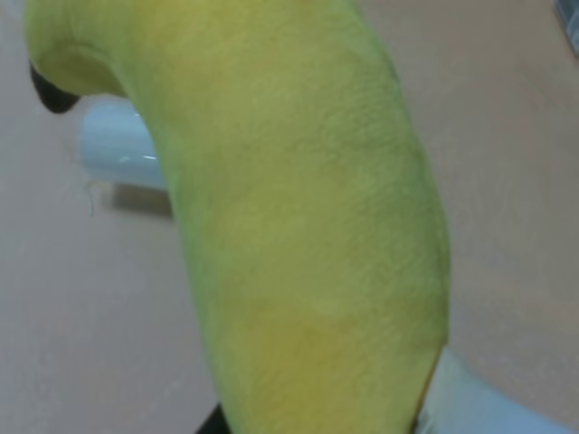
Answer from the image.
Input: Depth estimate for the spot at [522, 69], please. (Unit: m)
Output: The distance from the camera to the spot at [522, 69] comes out to 0.327 m.
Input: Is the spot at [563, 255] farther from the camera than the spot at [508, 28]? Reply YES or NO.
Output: NO.
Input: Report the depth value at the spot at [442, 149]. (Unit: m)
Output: In camera coordinates, the spot at [442, 149] has a depth of 0.320 m.
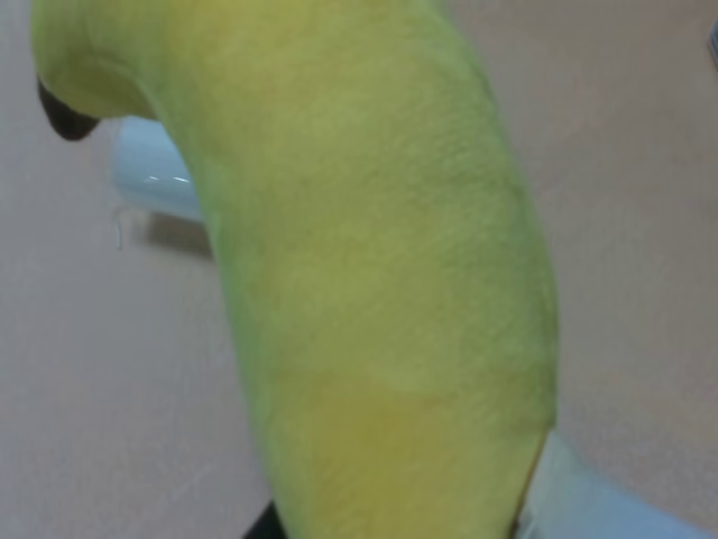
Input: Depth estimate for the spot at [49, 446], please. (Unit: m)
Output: The distance from the camera to the spot at [49, 446] comes out to 0.321 m.
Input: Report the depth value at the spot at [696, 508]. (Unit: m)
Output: In camera coordinates, the spot at [696, 508] has a depth of 0.274 m.
